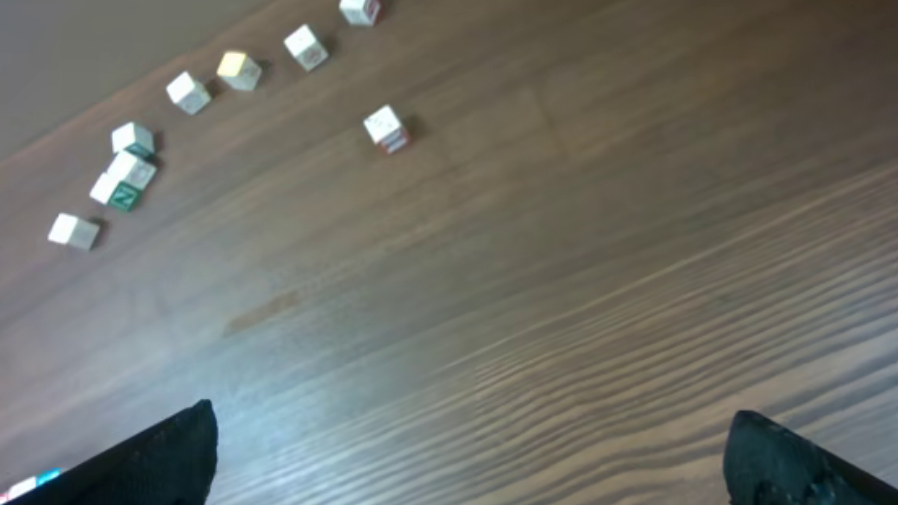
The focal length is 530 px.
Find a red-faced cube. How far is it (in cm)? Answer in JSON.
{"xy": [387, 129], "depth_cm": 50.4}
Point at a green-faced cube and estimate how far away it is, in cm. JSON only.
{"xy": [129, 137], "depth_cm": 59.4}
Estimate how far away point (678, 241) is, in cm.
42.9
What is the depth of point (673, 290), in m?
0.419
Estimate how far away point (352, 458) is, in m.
0.444
